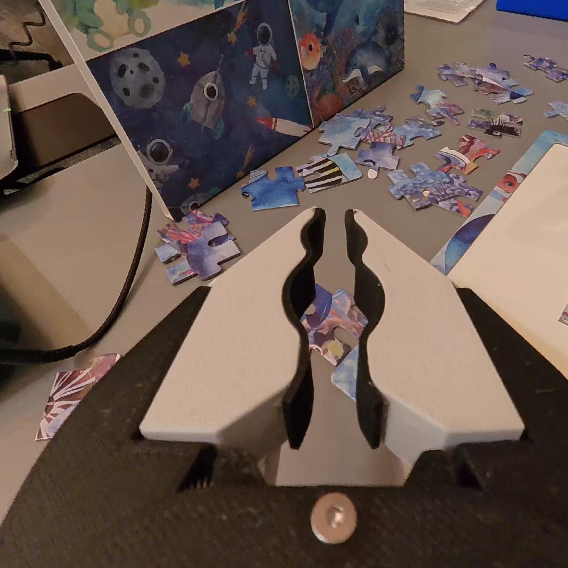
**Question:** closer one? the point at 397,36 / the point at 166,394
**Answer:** point at 166,394

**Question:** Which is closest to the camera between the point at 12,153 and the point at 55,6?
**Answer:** point at 55,6

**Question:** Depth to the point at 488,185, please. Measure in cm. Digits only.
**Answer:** 27.7

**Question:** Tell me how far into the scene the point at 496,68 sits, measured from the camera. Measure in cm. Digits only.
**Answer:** 37.3

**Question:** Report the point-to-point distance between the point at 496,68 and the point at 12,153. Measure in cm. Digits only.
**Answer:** 45.7

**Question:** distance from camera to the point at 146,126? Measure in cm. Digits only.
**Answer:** 24.4

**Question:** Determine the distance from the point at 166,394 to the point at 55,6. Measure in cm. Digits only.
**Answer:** 20.9

